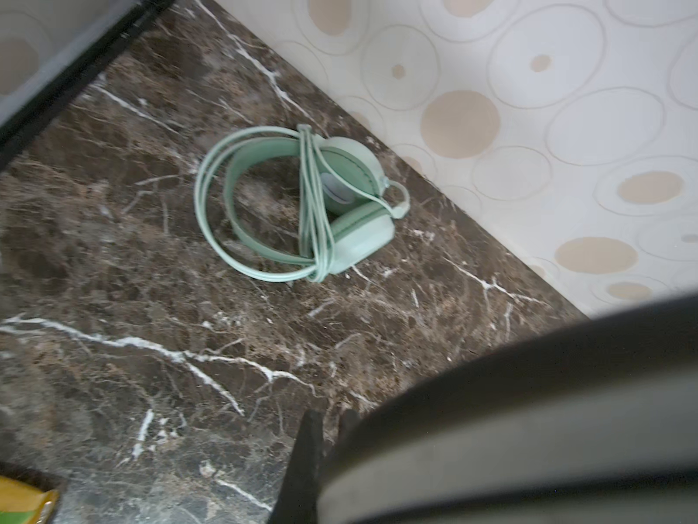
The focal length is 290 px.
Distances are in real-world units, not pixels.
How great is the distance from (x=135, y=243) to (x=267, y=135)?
20.3 cm

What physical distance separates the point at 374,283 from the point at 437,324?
12.6cm

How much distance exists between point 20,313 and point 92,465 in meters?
0.143

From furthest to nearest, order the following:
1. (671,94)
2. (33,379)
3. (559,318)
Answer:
(559,318)
(671,94)
(33,379)

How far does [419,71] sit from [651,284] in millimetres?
527

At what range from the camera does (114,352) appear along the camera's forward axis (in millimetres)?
269

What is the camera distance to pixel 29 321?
0.801 ft

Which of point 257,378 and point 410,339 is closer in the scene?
point 257,378

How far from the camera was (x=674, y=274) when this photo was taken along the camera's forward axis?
1.646ft

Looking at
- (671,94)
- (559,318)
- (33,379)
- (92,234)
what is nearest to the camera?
(33,379)

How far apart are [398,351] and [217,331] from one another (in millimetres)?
247

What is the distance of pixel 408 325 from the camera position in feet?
1.446

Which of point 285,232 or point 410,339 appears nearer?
point 285,232

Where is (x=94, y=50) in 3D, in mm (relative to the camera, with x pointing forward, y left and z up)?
(343, 318, 247)

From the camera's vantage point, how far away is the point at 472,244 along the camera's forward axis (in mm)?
541

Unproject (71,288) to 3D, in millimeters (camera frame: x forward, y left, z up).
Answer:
(262, 266, -24)

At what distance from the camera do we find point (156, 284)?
29.7cm

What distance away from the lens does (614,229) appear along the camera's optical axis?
477 mm

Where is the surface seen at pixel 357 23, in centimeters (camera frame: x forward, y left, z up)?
(36.2, -1.0, 27.4)

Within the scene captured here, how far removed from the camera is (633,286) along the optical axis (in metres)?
0.559

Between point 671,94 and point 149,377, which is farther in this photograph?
point 671,94

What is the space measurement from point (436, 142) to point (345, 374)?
348mm

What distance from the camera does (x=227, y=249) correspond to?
337 millimetres
